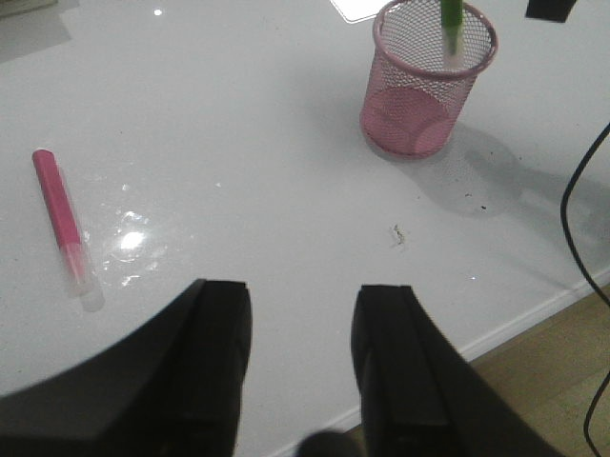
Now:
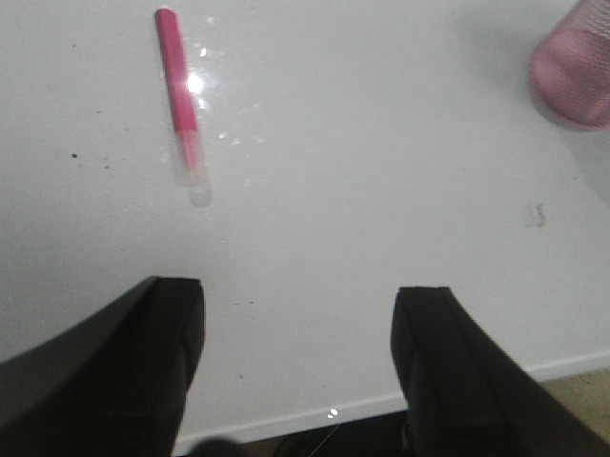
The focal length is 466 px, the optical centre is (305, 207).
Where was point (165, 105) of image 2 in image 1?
[50, 229]
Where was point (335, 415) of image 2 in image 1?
out of view
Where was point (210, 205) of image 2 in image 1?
[102, 305]
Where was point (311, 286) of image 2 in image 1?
hidden
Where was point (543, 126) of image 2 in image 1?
[382, 164]
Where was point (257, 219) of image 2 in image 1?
[150, 305]
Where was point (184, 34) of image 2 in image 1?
[61, 168]
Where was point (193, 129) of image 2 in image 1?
[77, 243]
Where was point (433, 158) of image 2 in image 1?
[297, 212]
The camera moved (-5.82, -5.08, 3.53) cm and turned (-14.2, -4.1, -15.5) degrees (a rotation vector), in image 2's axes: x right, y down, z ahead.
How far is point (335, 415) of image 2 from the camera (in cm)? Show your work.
In image 1: out of view, so can't triangulate
Depth by eye ≈ 28.1 cm
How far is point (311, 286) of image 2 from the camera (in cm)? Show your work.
In image 1: hidden, so can't triangulate
Depth by eye ≈ 30.1 cm
